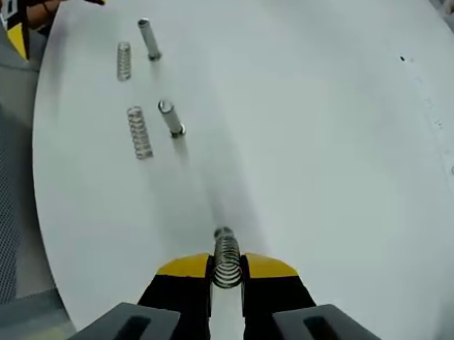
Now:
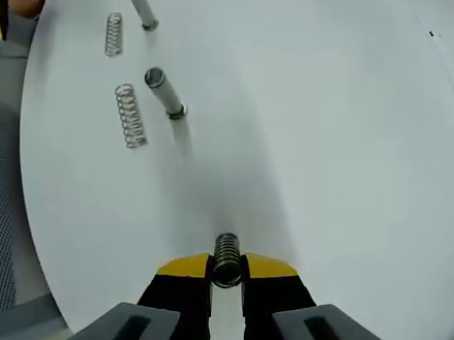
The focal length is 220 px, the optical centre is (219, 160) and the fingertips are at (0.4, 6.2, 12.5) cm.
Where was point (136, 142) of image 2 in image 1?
[144, 155]
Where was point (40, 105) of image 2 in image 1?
[54, 120]
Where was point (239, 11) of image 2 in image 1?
[230, 47]
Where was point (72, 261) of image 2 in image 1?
[80, 257]
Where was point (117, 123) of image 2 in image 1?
[127, 138]
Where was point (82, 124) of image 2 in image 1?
[96, 137]
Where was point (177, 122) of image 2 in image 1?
[177, 140]
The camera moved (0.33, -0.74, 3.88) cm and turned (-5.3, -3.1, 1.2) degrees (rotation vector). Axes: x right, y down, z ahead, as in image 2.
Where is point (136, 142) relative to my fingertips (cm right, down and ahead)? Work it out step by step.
In image 1: (144, 155)
Lens distortion: small
With the camera's turn undone = (144, 155) rotated by (5.3, 3.1, -1.2) degrees = (156, 136)
Shift in x = 156 - 136 = 20 px
Pixels from centre = 156 - 219 = -63 px
Depth = (focal length · move right - pixels from centre · move ahead) / shift = (220 · 0.33 - (-63) · 3.88) / 20 = (72.6 - (-244.44)) / 20 = 317.04 / 20 = 15.9 cm
Right of the camera ≈ -6.3 cm
Down from the camera ≈ -1.4 cm
Offset = (right, down, depth) - fingertips = (-6.3, -1.4, 15.9) - (0.4, 6.2, 12.5) = (-6.7, -7.6, 3.4) cm
Would the fingertips close on that exact spot? no
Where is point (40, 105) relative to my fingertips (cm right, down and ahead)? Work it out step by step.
In image 1: (54, 120)
Lens distortion: too large to triangulate
Depth by eye ≈ 17.3 cm
Right of the camera ≈ -19.2 cm
Down from the camera ≈ -5.9 cm
Offset = (right, down, depth) - fingertips = (-19.2, -5.9, 17.3) - (0.4, 6.2, 12.5) = (-19.6, -12.1, 4.8) cm
Would the fingertips close on that exact spot? no
